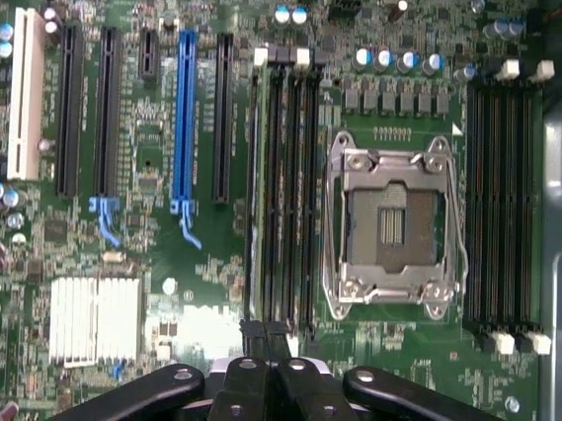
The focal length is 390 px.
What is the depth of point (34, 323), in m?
0.205
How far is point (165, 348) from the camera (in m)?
0.209
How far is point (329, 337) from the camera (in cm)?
21.5
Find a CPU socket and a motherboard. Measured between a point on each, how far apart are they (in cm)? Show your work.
CPU socket: at (391, 206), depth ≈ 21.6 cm
Motherboard: at (290, 136), depth ≈ 21.5 cm
Gap in the image plane ≈ 6.8 cm
Depth gap = 21.6 − 21.5 = 0.1 cm
Total distance = √(gap in the image plane² + depth gap²) = √(6.8² + 0.1²) = 6.8 cm
